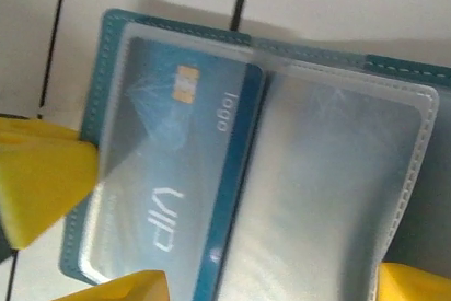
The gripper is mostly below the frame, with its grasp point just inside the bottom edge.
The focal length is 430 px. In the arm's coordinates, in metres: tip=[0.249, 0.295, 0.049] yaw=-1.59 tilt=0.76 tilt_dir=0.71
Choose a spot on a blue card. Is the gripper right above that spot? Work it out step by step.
Blue card: at (185, 104)
Where the gripper would land: (311, 270)
Gap right in the picture ≈ -0.040 m
Gap up in the picture ≈ 0.046 m
Picture right, in the arm's axes = (cos(yaw), sin(yaw)) = (cos(-1.59), sin(-1.59)) = (-0.019, -1.000)
Picture up, in the arm's axes = (-sin(yaw), cos(yaw)) = (1.000, -0.019)
Move = gap right * picture right + gap up * picture up = -0.040 * (-0.019, -1.000) + 0.046 * (1.000, -0.019) = (0.047, 0.039) m
New position = tip + move = (0.249, 0.295) + (0.047, 0.039) = (0.296, 0.334) m
Distance to move = sqrt(0.047^2 + 0.039^2) = 0.061 m
Lined up (within 0.02 m)? 0.061 >= 0.02, so no
